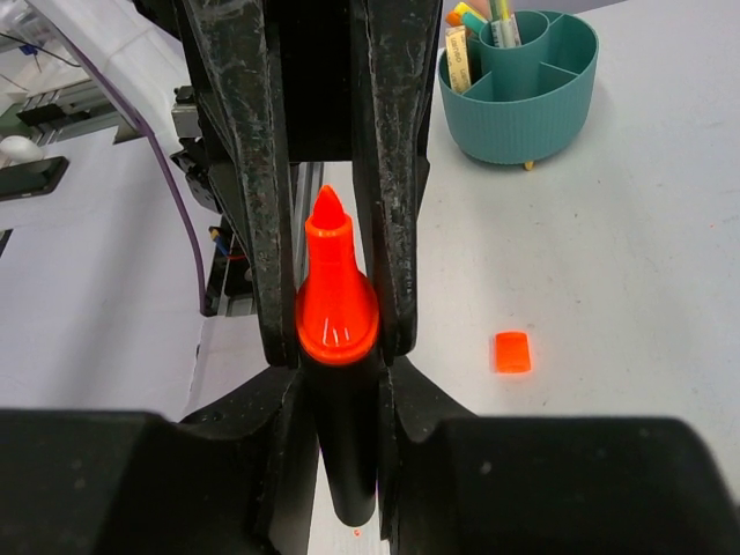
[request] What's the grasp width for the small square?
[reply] around 2.5 cm
